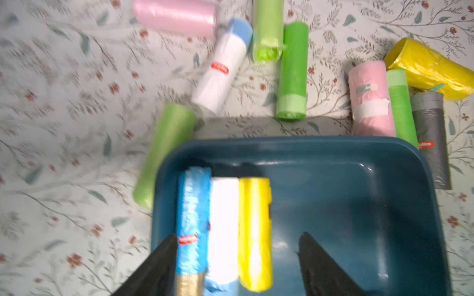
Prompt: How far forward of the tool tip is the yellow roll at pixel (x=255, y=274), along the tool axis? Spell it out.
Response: fifty-two millimetres

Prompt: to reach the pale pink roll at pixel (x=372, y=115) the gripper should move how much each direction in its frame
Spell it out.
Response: right: two hundred six millimetres, up: fifteen millimetres, forward: one hundred eighty-two millimetres

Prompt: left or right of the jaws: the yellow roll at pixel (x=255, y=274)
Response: right

